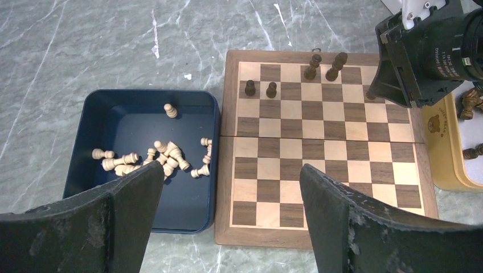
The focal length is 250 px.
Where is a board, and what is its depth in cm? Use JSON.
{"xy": [339, 132], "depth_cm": 34.7}
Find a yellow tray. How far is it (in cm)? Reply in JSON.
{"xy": [451, 179], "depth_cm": 31.7}
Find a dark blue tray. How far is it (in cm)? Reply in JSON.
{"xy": [125, 122], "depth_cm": 38.5}
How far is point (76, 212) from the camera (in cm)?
7.3
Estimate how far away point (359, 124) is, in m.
0.35
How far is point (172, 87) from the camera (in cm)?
40.1
